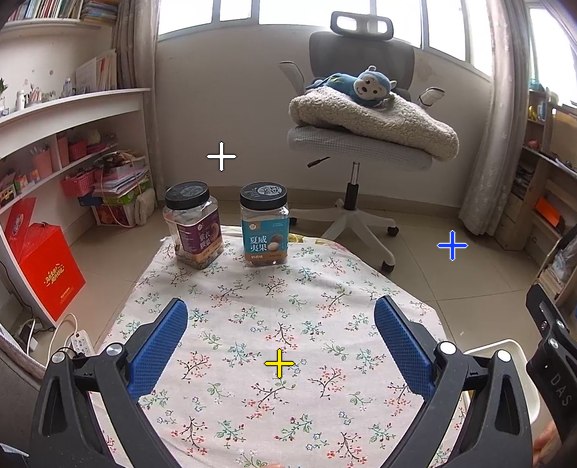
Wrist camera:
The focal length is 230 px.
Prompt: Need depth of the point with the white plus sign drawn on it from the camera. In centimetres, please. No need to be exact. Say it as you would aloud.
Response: one hundred twenty-seven centimetres

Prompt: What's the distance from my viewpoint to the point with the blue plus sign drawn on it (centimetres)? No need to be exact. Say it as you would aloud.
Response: one hundred eight centimetres

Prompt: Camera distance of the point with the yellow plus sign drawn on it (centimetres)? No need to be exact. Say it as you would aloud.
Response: thirty-one centimetres

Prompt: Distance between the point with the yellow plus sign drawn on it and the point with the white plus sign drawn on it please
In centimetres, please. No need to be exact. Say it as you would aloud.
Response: one hundred twenty-one centimetres

